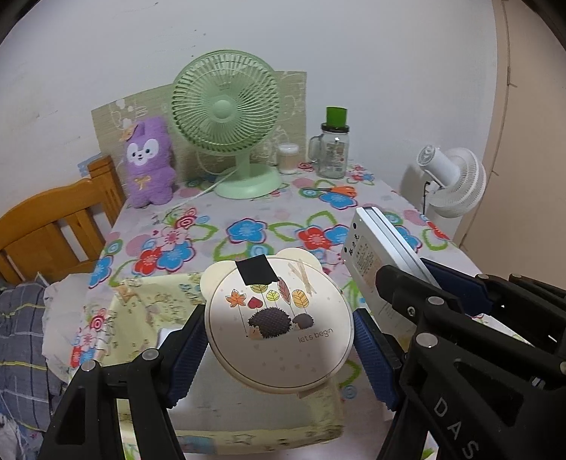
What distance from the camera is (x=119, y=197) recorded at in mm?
529

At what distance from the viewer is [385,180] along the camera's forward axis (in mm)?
835

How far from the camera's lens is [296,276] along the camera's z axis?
0.12 m

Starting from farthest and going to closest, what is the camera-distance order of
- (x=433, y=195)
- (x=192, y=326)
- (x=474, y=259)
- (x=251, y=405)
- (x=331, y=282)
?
(x=474, y=259)
(x=433, y=195)
(x=251, y=405)
(x=331, y=282)
(x=192, y=326)

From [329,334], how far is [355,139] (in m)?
0.73

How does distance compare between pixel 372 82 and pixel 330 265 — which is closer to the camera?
pixel 330 265

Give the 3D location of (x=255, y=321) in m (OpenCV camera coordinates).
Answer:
(-0.012, 0.041, 0.099)

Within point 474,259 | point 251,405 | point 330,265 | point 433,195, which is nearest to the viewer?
point 251,405

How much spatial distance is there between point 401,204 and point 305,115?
362mm

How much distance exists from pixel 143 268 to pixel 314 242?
11.86 inches

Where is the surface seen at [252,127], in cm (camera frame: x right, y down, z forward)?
(-5.5, -18.9, 39.7)

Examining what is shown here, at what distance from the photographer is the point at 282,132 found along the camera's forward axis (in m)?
0.63

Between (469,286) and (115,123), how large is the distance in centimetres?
72.2

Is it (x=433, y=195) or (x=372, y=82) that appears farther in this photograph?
(x=433, y=195)

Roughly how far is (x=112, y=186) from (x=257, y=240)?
0.46 meters

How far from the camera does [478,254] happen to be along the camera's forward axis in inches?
39.79

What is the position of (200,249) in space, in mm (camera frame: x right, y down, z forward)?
(-141, 32, 382)

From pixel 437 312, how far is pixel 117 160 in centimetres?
71.7

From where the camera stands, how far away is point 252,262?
123mm

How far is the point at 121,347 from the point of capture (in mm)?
159

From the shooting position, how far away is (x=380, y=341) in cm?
8.0

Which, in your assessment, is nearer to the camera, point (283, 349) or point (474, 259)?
point (283, 349)

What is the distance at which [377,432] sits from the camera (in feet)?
0.50
